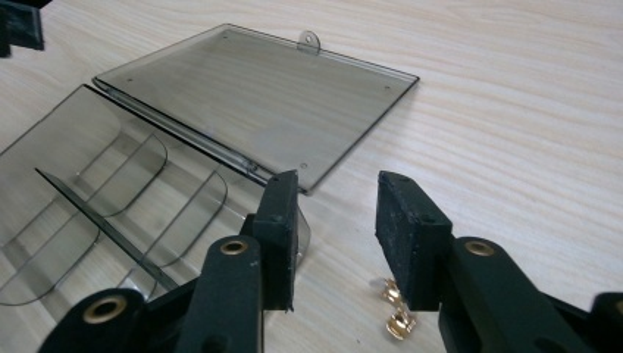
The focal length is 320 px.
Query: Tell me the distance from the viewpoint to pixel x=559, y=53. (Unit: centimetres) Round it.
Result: 20
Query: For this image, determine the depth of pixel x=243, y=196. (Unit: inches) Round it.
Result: 7
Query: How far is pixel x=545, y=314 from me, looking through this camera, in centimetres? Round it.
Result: 5
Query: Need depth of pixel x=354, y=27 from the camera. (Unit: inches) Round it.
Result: 10
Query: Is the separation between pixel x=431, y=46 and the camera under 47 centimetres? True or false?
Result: True
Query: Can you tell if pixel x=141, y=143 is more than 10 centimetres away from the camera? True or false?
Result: True
